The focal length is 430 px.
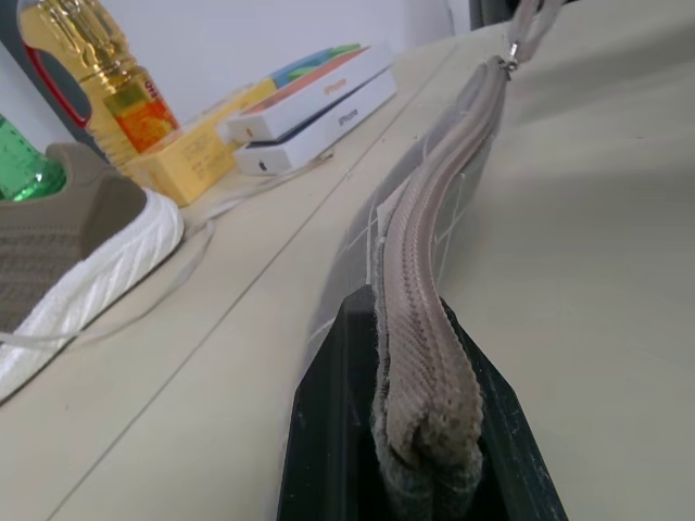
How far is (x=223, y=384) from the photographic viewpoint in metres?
0.205

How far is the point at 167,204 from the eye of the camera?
0.367 m

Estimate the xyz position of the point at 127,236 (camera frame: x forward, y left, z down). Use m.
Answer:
(0.327, 0.166, -0.018)

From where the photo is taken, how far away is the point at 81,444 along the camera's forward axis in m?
0.210

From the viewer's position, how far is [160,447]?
0.616 ft

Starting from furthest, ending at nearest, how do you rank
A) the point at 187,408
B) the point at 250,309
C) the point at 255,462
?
the point at 250,309 → the point at 187,408 → the point at 255,462

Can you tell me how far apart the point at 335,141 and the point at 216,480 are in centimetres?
34.1

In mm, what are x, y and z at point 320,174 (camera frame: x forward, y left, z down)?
(379, 22, -76)

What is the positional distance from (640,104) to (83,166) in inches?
14.97

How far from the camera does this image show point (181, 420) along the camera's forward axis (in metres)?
0.197

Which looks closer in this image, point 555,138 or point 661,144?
point 661,144

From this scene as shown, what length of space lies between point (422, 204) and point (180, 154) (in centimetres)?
42.2

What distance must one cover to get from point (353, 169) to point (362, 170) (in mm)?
12

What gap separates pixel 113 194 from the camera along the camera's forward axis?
1.079ft

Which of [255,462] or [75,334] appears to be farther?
[75,334]

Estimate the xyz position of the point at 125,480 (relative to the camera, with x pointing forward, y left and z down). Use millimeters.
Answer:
(180, 93, 94)

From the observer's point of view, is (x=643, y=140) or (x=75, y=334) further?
(x=75, y=334)

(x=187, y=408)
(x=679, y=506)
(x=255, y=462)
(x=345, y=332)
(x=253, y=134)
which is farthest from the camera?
(x=253, y=134)

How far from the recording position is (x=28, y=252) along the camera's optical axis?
0.285 meters

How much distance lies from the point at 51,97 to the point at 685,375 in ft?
2.170

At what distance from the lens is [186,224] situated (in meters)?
0.410

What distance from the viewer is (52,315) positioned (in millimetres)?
288

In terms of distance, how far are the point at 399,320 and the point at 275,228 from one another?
0.269 meters
